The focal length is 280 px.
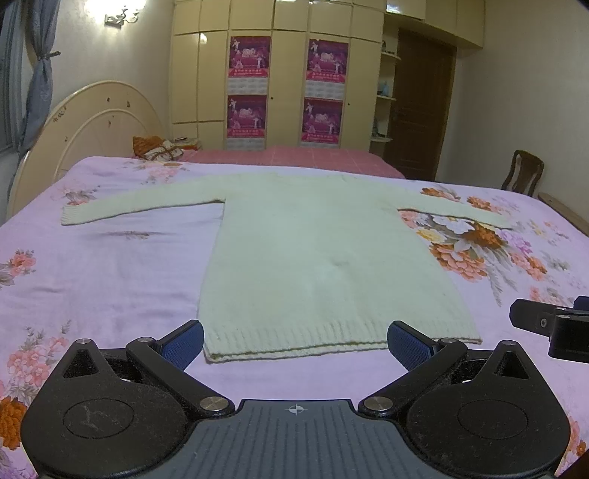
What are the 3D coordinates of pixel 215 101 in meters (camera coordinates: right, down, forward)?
(-0.758, -1.341, 2.429)

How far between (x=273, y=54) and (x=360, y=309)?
265.5 cm

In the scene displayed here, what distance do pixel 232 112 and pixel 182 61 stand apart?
0.760 metres

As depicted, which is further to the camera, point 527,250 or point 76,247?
point 527,250

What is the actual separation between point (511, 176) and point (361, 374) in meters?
2.818

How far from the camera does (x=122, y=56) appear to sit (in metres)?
1.359

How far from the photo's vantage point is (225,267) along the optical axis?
1.282 feet

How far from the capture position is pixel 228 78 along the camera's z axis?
2329 mm

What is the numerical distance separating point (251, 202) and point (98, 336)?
0.397m

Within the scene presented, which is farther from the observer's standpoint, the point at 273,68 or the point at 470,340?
the point at 273,68

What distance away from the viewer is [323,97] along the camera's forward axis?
8.233ft

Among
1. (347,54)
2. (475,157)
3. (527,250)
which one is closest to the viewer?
(527,250)

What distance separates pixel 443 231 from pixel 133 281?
59.9 cm

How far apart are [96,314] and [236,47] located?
105.98 inches

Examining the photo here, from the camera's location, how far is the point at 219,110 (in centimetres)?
248.0

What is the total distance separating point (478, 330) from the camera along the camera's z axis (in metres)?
0.313

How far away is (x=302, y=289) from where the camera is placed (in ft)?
1.201

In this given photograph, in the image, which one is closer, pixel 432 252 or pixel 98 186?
pixel 432 252

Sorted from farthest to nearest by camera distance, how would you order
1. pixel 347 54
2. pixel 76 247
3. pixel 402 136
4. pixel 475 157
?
pixel 402 136 → pixel 475 157 → pixel 347 54 → pixel 76 247

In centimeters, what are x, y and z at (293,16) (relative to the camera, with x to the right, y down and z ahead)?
(-1.0, -209.6, 203.7)

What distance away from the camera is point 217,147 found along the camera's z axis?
8.739 feet

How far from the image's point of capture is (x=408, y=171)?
340.1 cm

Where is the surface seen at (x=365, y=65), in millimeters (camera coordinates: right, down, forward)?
(692, -1729, 2339)
